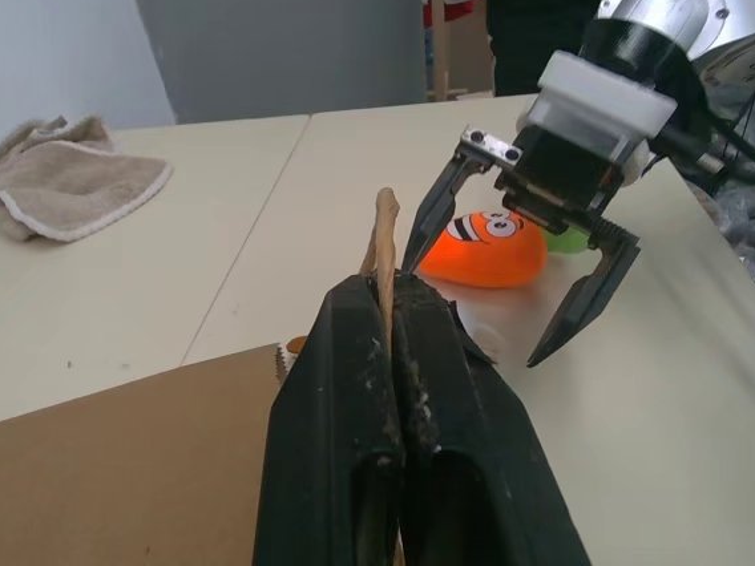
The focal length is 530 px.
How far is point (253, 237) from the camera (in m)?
0.473
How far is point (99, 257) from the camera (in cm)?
48.8
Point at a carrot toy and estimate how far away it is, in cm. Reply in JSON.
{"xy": [485, 245], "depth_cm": 34.0}
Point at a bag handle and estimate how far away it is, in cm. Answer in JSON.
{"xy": [382, 237], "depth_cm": 9.0}
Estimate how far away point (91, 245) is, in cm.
50.9
